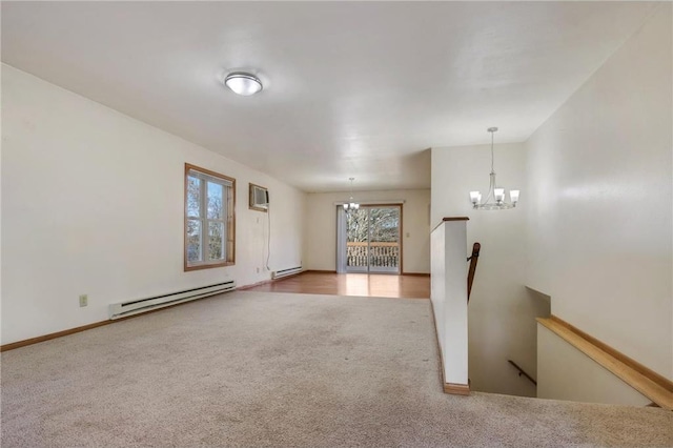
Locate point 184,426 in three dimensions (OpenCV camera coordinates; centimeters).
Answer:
(-77, 103, 157)

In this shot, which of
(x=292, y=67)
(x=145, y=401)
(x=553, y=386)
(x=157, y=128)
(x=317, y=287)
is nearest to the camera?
(x=145, y=401)

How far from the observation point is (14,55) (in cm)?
246

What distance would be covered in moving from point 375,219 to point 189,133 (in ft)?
20.2

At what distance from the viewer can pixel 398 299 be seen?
16.5 feet

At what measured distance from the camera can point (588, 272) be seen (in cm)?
279

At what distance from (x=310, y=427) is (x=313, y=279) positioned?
6.31 m

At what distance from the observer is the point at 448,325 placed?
2012 mm

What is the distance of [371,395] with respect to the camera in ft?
6.20

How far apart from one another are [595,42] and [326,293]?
467 centimetres

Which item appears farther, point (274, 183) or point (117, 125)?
point (274, 183)

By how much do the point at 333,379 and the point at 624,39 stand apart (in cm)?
318

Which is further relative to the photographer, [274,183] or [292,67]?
[274,183]

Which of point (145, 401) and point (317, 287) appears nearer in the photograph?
point (145, 401)

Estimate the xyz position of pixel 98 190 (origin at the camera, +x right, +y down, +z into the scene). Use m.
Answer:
(-2.59, -0.36, 3.36)

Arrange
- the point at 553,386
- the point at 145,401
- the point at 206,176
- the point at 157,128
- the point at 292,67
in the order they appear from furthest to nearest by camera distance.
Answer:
1. the point at 206,176
2. the point at 157,128
3. the point at 553,386
4. the point at 292,67
5. the point at 145,401

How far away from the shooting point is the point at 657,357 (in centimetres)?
198

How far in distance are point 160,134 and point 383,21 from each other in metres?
3.44

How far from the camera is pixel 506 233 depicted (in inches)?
183

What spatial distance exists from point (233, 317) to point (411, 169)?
450 cm

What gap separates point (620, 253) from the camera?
2326 mm

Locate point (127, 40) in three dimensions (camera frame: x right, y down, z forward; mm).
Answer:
(-1513, -1330, 2244)

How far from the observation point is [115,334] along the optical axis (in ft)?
10.0
